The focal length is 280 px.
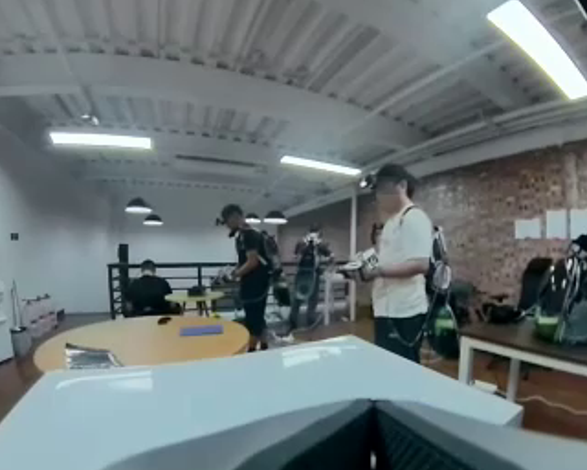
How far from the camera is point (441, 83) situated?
7.421 feet

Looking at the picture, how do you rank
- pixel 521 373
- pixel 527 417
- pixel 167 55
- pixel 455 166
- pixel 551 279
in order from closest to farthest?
pixel 551 279
pixel 527 417
pixel 521 373
pixel 167 55
pixel 455 166

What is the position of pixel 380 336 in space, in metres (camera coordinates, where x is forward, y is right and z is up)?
(1.332, 0.446, -0.540)

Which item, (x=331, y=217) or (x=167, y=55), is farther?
(x=331, y=217)

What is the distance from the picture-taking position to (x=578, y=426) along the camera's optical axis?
80.8 centimetres

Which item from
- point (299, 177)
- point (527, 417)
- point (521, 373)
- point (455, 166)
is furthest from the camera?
point (299, 177)

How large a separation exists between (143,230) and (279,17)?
4.017m

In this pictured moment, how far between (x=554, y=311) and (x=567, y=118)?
2.126m

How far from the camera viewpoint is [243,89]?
2.501 meters

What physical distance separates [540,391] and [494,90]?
244.9 centimetres

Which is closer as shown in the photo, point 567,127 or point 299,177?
point 567,127

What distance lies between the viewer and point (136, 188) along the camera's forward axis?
15.082 ft

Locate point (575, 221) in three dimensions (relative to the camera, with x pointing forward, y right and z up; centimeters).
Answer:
(163.8, 243.3, 19.9)

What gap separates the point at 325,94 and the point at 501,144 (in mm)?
1964

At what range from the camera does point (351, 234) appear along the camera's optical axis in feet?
13.878

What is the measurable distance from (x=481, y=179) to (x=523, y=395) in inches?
91.33

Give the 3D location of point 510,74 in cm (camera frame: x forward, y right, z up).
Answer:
(183.3, 185.2, 154.7)

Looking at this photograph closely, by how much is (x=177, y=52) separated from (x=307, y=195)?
3003mm

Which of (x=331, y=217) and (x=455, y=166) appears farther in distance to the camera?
(x=331, y=217)

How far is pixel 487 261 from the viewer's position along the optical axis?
2486 mm

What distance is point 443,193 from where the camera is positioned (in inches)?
123.78

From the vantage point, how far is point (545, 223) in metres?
1.908

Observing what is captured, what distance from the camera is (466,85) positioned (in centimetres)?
217.9
